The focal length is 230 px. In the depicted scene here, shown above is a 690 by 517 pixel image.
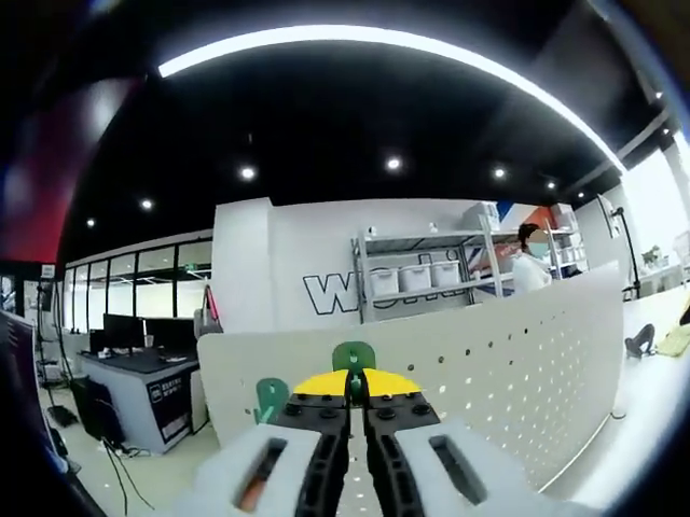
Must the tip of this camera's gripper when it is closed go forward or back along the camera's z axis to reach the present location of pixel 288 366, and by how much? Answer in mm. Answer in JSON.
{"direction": "forward", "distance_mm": 23}

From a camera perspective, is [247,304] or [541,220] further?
[541,220]

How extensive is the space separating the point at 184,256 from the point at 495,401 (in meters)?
3.949

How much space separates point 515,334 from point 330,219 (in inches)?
108.13

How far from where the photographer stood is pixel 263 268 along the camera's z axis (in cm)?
230.0

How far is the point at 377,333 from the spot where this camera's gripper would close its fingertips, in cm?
4.1

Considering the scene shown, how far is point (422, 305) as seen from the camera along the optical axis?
2.647 meters

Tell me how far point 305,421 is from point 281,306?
101.81 inches

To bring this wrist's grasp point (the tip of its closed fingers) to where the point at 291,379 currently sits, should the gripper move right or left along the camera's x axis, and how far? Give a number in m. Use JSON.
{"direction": "left", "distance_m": 0.040}

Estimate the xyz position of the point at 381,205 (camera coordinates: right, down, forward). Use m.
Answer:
(0.399, -0.772, 2.934)

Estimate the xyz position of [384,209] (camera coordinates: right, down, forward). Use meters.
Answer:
(0.439, -0.711, 2.926)

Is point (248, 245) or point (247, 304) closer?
point (247, 304)

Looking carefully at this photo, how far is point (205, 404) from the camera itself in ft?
5.300

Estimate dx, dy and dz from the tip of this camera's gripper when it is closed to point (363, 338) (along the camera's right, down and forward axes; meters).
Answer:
(0.012, 0.003, 0.032)

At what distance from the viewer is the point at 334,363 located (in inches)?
4.79

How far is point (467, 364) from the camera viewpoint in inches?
6.21

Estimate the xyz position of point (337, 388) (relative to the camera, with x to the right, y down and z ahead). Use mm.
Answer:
(-6, 54, 88)

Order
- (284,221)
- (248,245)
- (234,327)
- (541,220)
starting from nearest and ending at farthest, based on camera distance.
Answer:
(234,327) → (248,245) → (284,221) → (541,220)

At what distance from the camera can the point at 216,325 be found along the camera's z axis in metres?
2.022

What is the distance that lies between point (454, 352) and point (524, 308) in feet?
0.306

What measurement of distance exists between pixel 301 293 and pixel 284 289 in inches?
8.22

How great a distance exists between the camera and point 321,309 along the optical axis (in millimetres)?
2533

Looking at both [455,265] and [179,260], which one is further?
[179,260]

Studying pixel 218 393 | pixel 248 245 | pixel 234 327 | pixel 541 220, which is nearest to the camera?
pixel 218 393

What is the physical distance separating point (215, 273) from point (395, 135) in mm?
2575

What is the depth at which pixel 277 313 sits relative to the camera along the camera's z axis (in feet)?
8.054

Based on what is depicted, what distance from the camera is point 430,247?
8.827 feet
